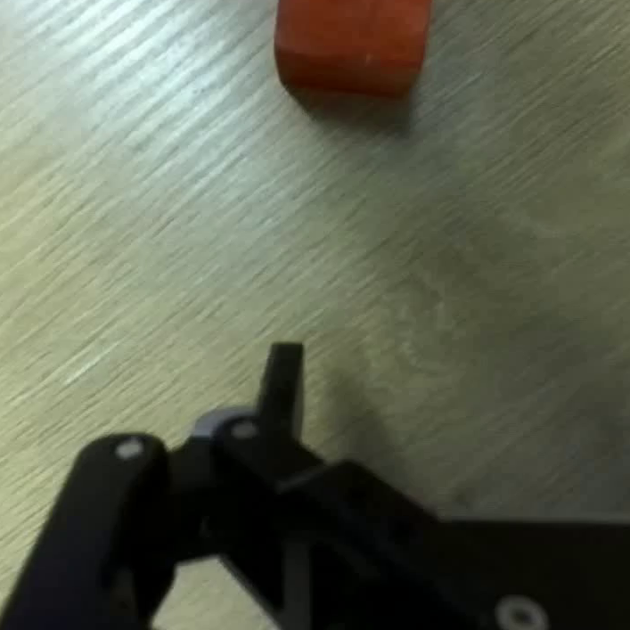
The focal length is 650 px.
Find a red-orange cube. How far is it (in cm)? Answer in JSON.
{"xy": [351, 31], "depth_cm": 16.7}
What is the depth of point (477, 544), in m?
0.08
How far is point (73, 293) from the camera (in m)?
0.21
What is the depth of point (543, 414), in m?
0.22
